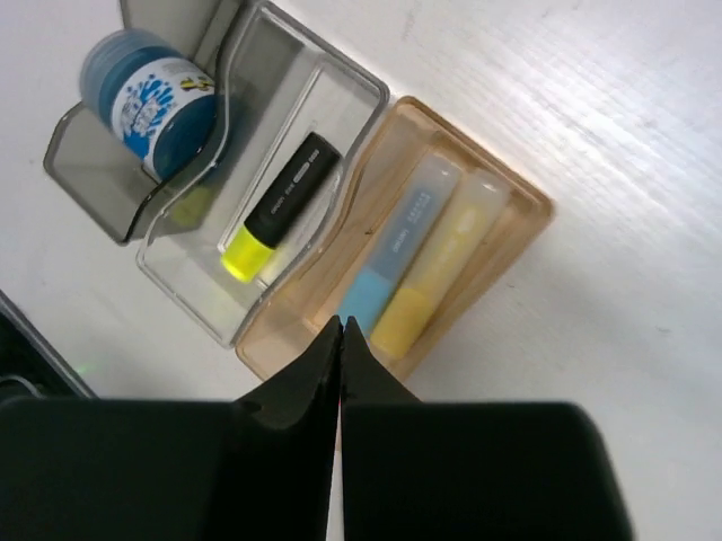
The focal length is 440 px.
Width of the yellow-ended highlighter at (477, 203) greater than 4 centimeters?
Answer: Nope
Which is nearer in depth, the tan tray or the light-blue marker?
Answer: The light-blue marker
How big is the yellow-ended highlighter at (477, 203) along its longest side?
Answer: 11.6 centimeters
